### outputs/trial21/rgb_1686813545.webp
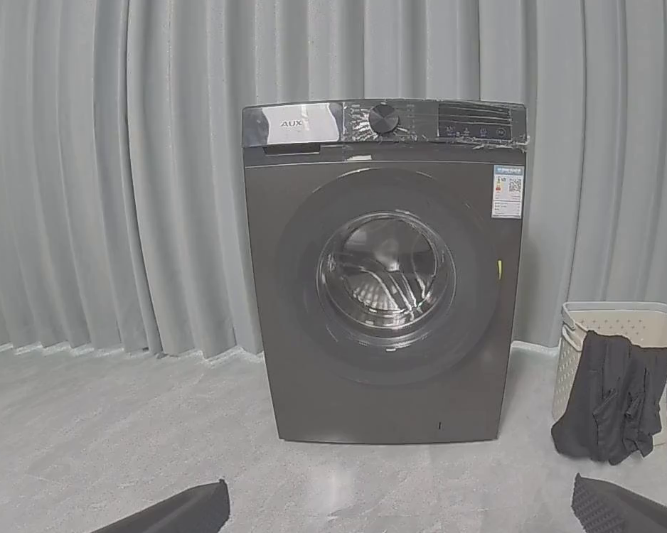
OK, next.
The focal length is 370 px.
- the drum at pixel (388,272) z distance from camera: 0.8 meters.
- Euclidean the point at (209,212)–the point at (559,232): 1.3 meters.
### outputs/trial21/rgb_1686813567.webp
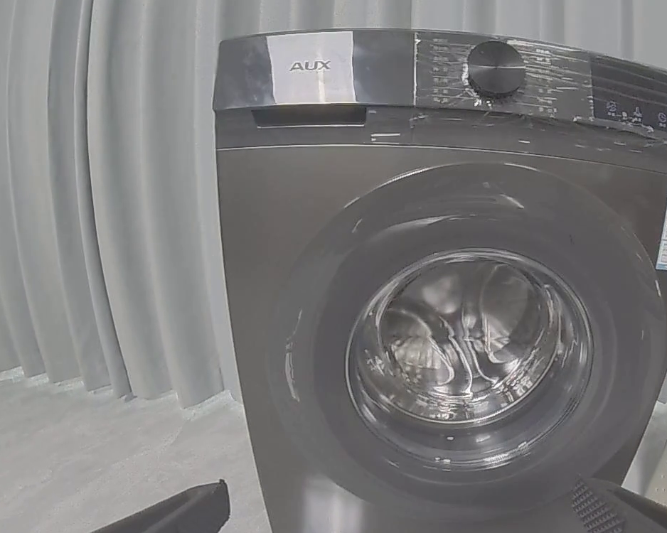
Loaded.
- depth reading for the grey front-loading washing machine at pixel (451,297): 0.4 meters.
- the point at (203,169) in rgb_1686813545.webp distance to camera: 1.3 meters.
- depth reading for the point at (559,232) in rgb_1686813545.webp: 1.2 meters.
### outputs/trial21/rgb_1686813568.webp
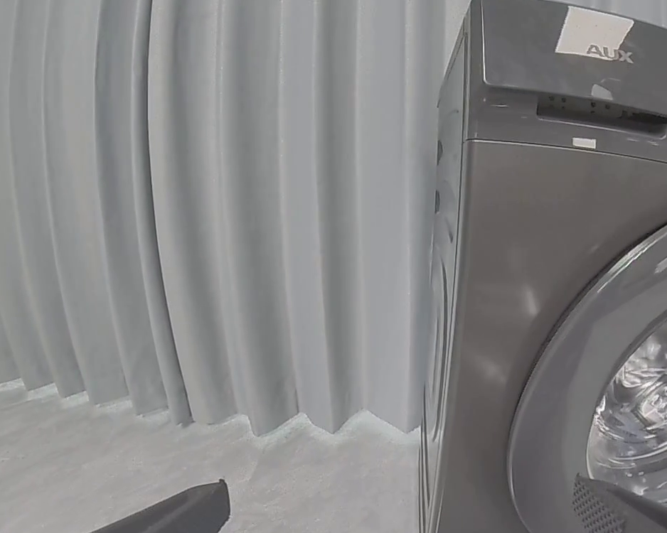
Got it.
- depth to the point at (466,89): 0.3 meters.
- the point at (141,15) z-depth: 0.7 meters.
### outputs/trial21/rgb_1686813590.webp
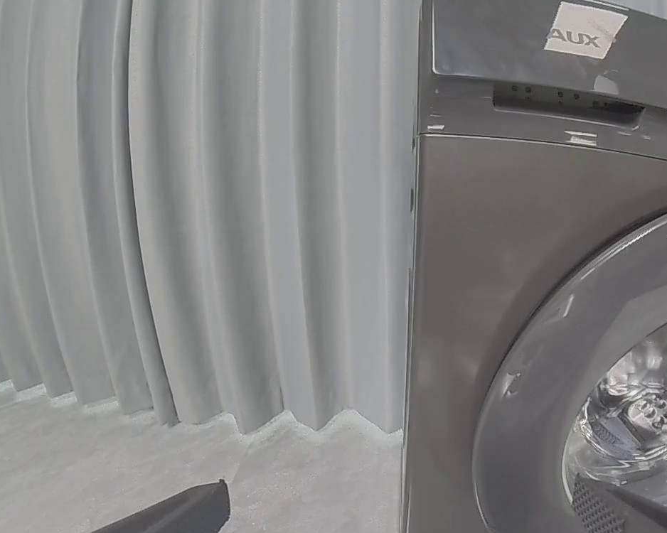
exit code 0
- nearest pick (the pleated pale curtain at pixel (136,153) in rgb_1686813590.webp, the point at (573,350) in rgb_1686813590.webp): The point at (573,350) in rgb_1686813590.webp.
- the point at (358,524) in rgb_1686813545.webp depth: 0.7 meters.
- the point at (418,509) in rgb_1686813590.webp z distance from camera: 0.3 meters.
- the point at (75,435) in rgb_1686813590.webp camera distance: 0.9 meters.
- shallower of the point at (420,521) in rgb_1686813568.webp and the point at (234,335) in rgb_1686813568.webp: The point at (420,521) in rgb_1686813568.webp.
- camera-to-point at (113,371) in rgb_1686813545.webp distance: 1.4 meters.
